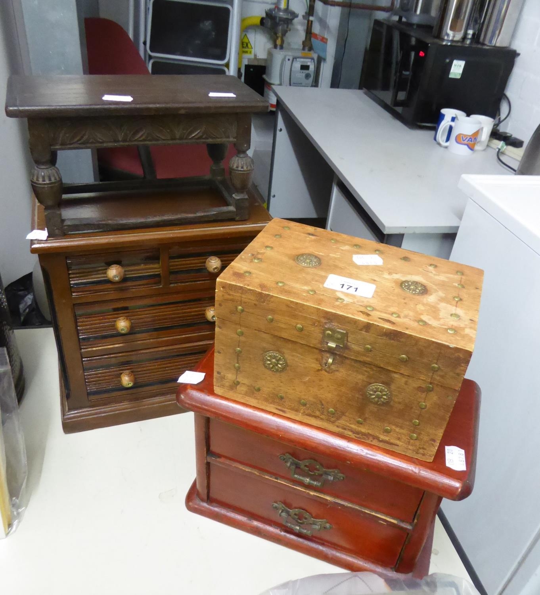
**Question:** Edge to edge, how wide is the white coffee mug at (463, 135)?
**Answer:** 0.3 ft or so.

